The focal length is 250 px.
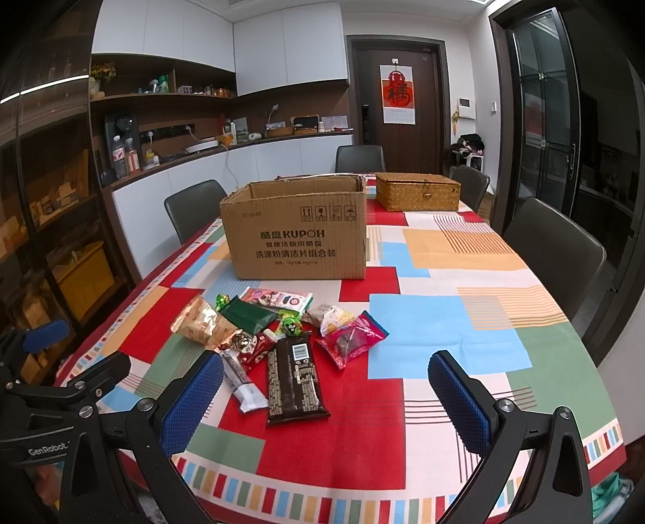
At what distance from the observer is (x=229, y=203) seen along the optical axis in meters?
0.36

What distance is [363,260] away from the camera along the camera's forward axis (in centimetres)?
39.4

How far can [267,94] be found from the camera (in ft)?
6.29

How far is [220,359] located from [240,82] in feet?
8.19

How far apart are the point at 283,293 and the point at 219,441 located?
9.18 inches

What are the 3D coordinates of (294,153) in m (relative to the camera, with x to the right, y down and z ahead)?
(-0.285, -1.111, 2.020)

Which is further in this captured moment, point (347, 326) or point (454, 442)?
point (347, 326)

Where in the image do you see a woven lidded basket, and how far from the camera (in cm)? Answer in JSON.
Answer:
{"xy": [417, 192], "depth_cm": 67.0}

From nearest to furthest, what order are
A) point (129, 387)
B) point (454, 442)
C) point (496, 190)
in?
point (454, 442) → point (129, 387) → point (496, 190)

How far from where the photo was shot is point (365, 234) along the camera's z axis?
1.213 feet

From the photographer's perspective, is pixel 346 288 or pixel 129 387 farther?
pixel 346 288

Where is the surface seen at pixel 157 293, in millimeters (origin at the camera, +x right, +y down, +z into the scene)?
(-347, 31, 429)

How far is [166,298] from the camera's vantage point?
41.2 cm

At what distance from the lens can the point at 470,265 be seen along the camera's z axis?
16.95 inches

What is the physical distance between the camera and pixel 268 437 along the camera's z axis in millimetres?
203

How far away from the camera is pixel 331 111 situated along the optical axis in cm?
199.3

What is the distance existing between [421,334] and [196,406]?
28.7cm

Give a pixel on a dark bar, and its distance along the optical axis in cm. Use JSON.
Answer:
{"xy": [294, 375], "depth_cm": 25.2}

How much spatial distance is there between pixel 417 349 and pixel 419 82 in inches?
106.86
